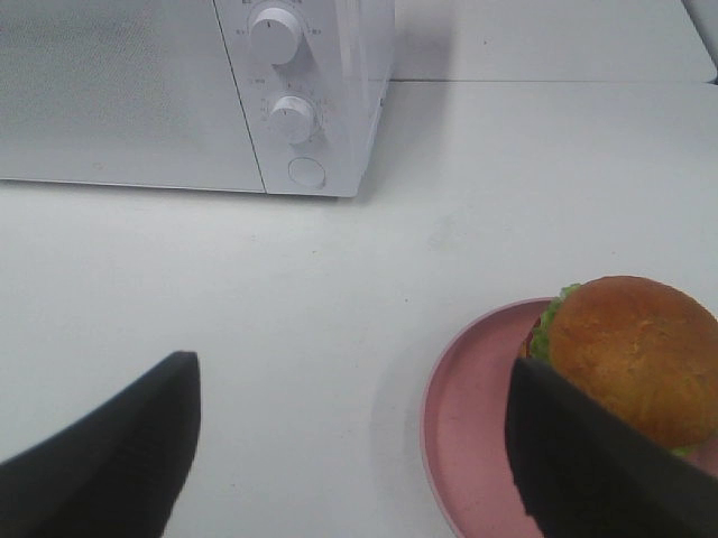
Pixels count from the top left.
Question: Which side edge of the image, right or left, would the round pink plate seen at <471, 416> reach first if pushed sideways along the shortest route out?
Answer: right

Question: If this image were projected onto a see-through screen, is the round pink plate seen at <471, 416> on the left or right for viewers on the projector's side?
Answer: right

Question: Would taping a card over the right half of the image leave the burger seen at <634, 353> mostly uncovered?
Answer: no

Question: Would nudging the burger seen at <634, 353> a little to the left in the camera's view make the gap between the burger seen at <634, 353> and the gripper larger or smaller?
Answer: smaller

